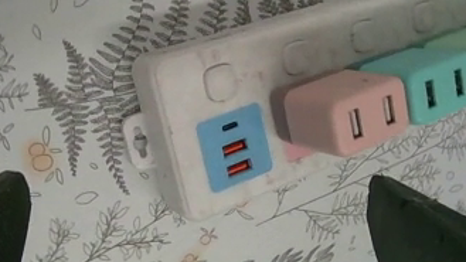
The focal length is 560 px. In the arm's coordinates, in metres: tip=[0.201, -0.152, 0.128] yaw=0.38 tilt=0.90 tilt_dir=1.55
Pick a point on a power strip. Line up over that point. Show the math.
Power strip: at (201, 81)
Spot straight below the gripper: (85, 139)
Error right in the image ≈ 0.044 m
Error up in the image ≈ 0.027 m
Image right, in the arm's axes = (cos(yaw), sin(yaw)) = (cos(0.38), sin(0.38)) = (0.929, 0.371)
Image up, in the arm's axes = (-sin(yaw), cos(yaw)) = (-0.371, 0.929)
Move = error right × image right + error up × image up = 0.044 × (0.929, 0.371) + 0.027 × (-0.371, 0.929) = (0.031, 0.041) m
New position = tip + move = (0.201, -0.152) + (0.031, 0.041) = (0.232, -0.111) m
Length of the move = √(0.031² + 0.041²) = 0.051 m
Lined up already (within 0.02 m)? 0.051 ≥ 0.02, so no
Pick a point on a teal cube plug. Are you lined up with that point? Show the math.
Teal cube plug: at (438, 77)
Spot straight below the gripper: (85, 139)
Error right in the image ≈ 0.135 m
Error up in the image ≈ 0.029 m
Image right, in the arm's axes = (cos(yaw), sin(yaw)) = (cos(0.38), sin(0.38)) = (0.929, 0.371)
Image up, in the arm's axes = (-sin(yaw), cos(yaw)) = (-0.371, 0.929)
Move = error right × image right + error up × image up = 0.135 × (0.929, 0.371) + 0.029 × (-0.371, 0.929) = (0.115, 0.077) m
New position = tip + move = (0.201, -0.152) + (0.115, 0.077) = (0.316, -0.075) m
Length of the move = √(0.115² + 0.077²) = 0.138 m
Lined up (within 0.02 m)? 0.138 ≥ 0.02, so no
